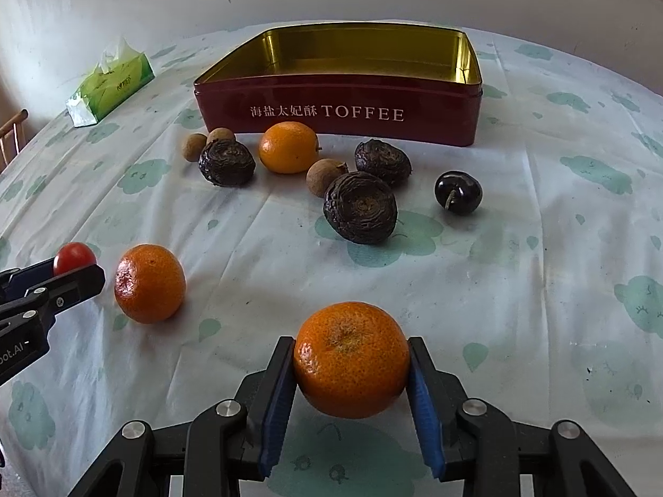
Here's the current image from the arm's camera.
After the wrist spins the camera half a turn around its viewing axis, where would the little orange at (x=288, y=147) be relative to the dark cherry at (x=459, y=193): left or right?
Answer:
Right.
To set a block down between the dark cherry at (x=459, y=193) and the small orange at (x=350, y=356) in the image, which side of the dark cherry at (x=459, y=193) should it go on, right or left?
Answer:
Left.
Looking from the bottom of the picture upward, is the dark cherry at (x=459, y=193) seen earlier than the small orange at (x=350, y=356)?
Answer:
No.
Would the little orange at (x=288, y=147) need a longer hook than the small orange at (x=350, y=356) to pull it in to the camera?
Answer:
Yes.
